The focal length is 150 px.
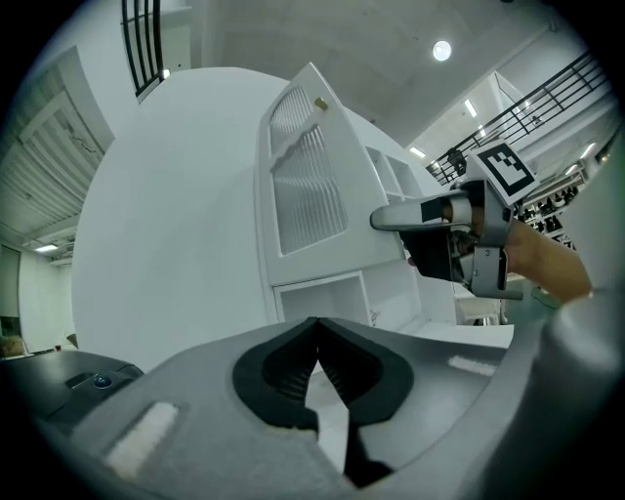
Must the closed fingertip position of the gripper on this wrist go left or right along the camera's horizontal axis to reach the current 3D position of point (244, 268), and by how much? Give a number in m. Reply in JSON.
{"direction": "left", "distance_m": 0.280}

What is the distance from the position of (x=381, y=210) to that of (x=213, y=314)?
619mm

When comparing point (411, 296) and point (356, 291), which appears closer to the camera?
point (356, 291)

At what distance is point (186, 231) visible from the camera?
492 millimetres

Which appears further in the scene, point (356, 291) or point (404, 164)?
point (404, 164)

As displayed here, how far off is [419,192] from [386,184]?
0.944 feet

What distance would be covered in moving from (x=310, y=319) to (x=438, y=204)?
0.494ft

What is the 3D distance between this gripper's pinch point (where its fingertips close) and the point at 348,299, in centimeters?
45.5

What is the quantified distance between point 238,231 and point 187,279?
27.8cm

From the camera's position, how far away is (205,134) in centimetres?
61.1

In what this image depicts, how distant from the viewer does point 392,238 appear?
0.535 feet

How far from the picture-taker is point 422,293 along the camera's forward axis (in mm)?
872

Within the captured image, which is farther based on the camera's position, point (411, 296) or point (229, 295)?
point (411, 296)

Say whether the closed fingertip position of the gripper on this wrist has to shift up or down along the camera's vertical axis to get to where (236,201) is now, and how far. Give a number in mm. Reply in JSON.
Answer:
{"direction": "up", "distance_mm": 259}

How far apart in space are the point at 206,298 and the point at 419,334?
44.47 inches

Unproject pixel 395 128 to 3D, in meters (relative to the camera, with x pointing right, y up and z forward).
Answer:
(2.767, 4.064, 3.809)

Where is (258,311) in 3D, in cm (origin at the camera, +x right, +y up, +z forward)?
(-21.3, -24.5, 52.5)

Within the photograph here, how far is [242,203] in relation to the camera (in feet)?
1.99

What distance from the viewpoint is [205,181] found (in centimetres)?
56.3

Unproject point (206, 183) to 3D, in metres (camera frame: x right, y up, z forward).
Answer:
(-0.497, 0.301, 0.564)

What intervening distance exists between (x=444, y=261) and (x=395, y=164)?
0.98 m

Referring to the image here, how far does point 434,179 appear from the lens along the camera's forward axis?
5.576 feet

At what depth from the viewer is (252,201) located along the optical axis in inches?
24.50

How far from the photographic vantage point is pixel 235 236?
0.56 m

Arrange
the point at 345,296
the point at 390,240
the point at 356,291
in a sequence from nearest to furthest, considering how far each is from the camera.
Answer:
the point at 390,240 < the point at 356,291 < the point at 345,296

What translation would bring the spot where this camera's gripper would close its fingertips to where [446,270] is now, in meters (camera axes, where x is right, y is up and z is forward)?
(0.153, 0.026, 0.031)

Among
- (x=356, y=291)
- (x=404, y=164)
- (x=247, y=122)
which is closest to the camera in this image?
(x=356, y=291)
